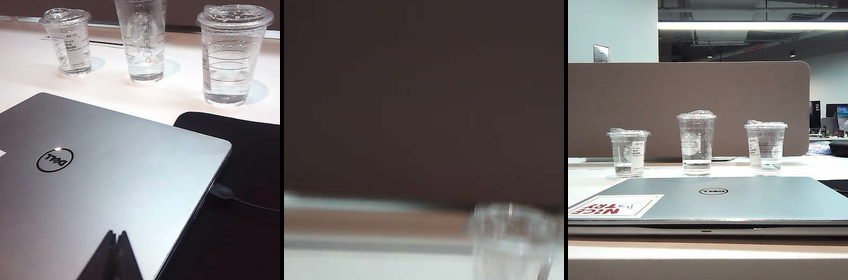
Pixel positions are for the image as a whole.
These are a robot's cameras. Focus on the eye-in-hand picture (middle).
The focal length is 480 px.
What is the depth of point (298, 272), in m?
0.566
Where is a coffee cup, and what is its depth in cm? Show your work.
Location: (510, 272)
Opposite edges: (472, 268), (547, 277)
Apparent span = √((547 - 472)² + (277 - 268)²) = 76 px
Real span ≈ 7.1 cm
Distance = focal length · real span / apparent span = 480 · 7.1 / 76 = 44.8 cm
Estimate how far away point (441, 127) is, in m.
0.736
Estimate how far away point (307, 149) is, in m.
0.735
